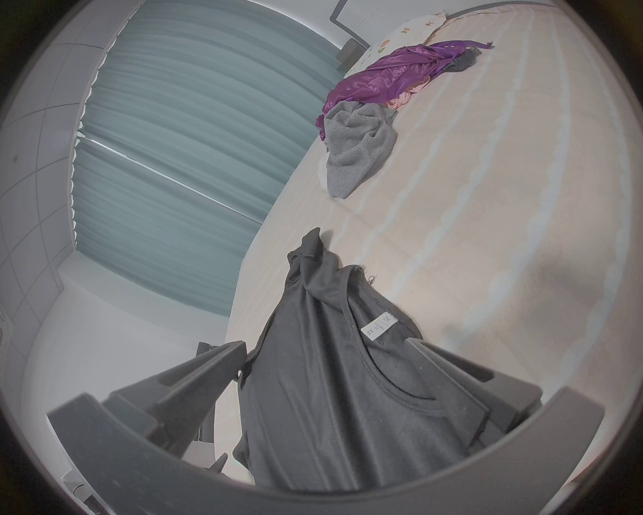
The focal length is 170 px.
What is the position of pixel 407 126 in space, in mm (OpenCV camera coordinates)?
(158, -240, 251)

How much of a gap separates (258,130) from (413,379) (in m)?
1.63

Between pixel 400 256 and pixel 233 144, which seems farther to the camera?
pixel 233 144

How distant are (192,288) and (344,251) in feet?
7.71

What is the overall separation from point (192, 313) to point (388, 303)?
2.66 meters

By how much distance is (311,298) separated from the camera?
0.874 ft

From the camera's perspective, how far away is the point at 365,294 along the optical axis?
0.20 meters

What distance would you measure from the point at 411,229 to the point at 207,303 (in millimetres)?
2581

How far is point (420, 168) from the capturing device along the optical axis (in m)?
0.20

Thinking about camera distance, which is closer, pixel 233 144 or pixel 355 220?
pixel 355 220

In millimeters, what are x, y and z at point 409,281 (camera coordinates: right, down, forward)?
(88, 24, 160)

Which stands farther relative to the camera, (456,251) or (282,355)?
(282,355)

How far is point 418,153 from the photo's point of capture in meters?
0.21

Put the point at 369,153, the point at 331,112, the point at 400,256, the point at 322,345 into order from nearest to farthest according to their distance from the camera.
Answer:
the point at 400,256 < the point at 322,345 < the point at 369,153 < the point at 331,112

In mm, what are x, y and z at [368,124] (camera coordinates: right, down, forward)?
(84, -235, 254)

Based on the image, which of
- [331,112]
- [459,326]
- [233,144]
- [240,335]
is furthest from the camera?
[233,144]

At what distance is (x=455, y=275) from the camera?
12.5 cm

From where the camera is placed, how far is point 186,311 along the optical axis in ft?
6.32

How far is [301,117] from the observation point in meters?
1.16

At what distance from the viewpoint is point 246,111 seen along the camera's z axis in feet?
3.41

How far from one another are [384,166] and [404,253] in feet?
0.58

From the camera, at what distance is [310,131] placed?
4.053ft

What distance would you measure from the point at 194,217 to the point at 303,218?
151.9 cm
